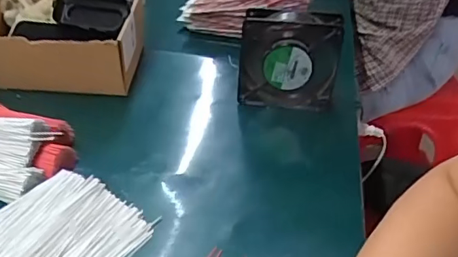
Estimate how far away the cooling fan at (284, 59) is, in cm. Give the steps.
Opposite edges: (239, 59), (339, 59)
True size: about 12.7 cm
Size in pixels = 339 - 239 = 100 px
Focal length: about 490 px
Distance = focal length * true size / size in pixels = 490 * 12.7 / 100 = 62.2 cm
